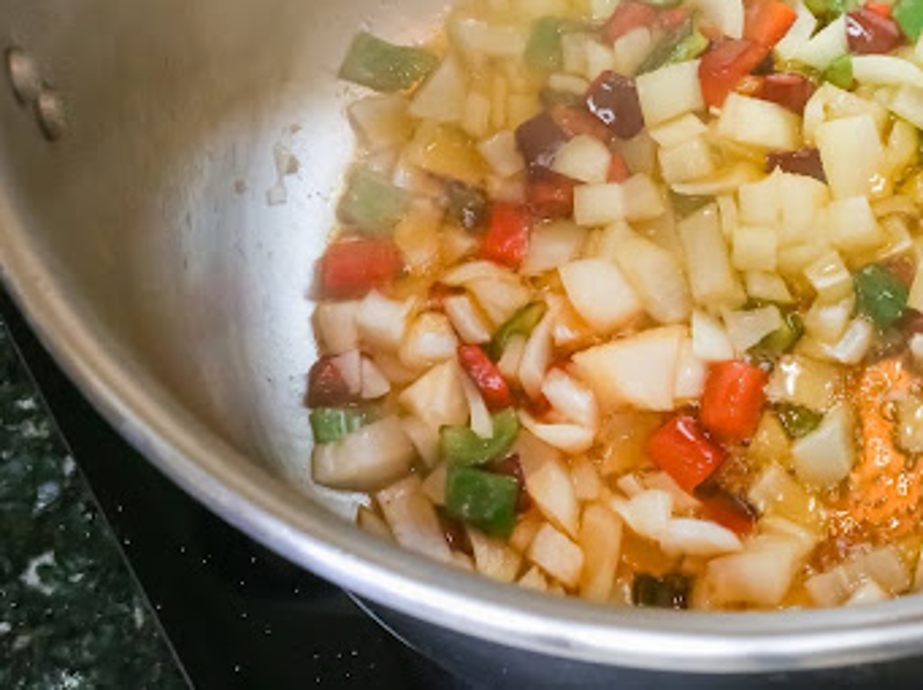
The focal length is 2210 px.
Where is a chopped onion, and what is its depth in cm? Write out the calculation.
Position in the image: (634, 369)
Edge pixels: (586, 380), (680, 355)
Size in the image = √((680 − 586)² + (380 − 355)²) = 97 px
True size ≈ 2.1 cm
Depth = focal length × true size ÷ size in the image = 2210 × 2.1 ÷ 97 = 47.8 cm
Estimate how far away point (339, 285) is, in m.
0.51
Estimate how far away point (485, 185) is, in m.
0.52
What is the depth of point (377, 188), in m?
0.52
